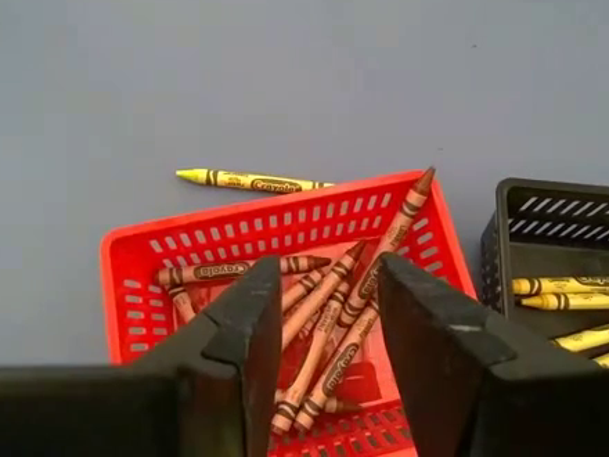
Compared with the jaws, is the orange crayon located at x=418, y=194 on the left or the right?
Right

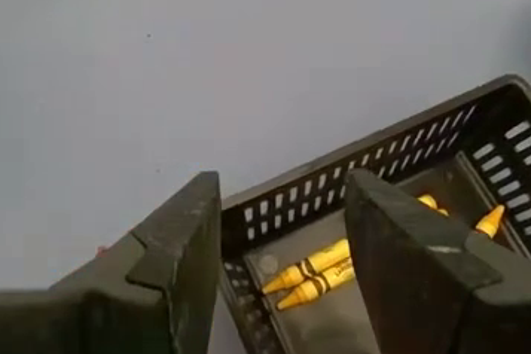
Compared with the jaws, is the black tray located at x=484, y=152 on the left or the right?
Right

